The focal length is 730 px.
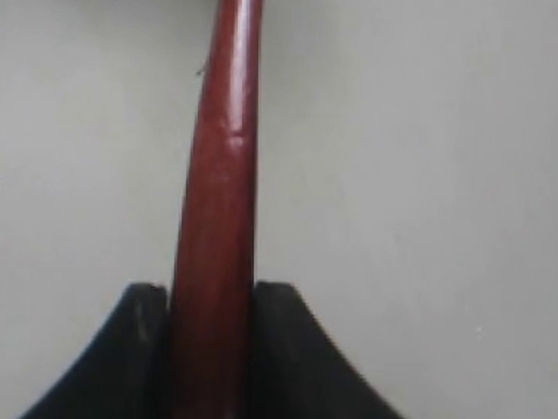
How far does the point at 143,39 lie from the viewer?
0.230m

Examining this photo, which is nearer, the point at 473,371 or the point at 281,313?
the point at 281,313

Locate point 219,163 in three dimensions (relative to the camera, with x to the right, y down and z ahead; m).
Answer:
(-0.009, -0.007, 0.109)

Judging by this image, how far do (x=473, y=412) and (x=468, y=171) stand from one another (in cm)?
15.8

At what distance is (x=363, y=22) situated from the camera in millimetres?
280

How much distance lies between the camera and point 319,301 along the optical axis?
1.076 feet

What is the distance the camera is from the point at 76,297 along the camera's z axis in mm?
254

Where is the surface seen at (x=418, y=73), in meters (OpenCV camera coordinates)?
(0.058, -0.057, 0.307)

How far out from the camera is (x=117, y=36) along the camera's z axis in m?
0.225

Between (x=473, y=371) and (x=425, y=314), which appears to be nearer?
(x=425, y=314)

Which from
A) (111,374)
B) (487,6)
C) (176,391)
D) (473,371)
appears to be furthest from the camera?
(473,371)

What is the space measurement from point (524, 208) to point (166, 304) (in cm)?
31.5

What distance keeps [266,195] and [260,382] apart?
18.6 centimetres

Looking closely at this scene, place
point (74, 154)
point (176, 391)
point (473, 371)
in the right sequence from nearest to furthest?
point (176, 391)
point (74, 154)
point (473, 371)

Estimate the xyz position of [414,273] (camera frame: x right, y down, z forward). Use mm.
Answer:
(64, 30, 358)

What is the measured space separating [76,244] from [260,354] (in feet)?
0.521

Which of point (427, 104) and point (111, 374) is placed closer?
point (111, 374)

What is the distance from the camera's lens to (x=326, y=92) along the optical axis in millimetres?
284

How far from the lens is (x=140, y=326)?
9.9 cm

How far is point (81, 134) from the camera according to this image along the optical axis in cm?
23.1

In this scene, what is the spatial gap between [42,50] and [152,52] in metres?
0.037

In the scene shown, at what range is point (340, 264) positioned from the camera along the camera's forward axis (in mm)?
326

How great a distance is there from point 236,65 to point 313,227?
20.1 cm
